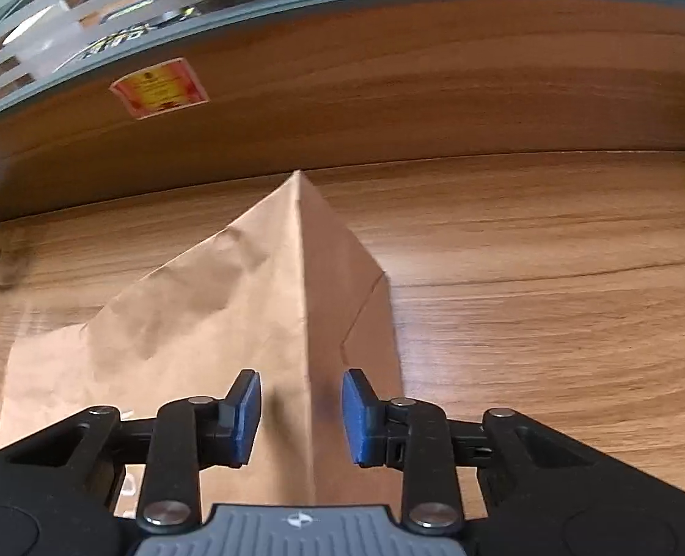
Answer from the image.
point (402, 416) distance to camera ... 9.8 cm.
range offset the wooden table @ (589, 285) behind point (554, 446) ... 17.0 cm.
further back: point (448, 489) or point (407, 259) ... Point (407, 259).
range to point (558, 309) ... 24.6 cm.
